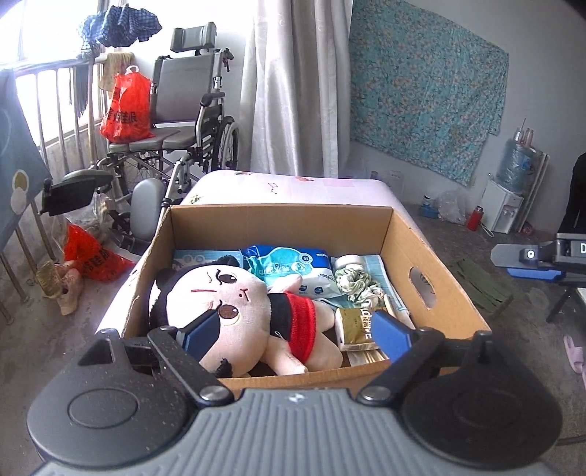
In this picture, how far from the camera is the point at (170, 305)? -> approximately 24.5 centimetres
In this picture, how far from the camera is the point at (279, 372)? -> approximately 24.3 centimetres
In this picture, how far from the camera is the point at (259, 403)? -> approximately 5.4 centimetres
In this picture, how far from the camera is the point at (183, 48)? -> approximately 145.7 centimetres
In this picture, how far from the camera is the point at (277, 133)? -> approximately 131.0 centimetres
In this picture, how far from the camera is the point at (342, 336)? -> approximately 30.6 centimetres
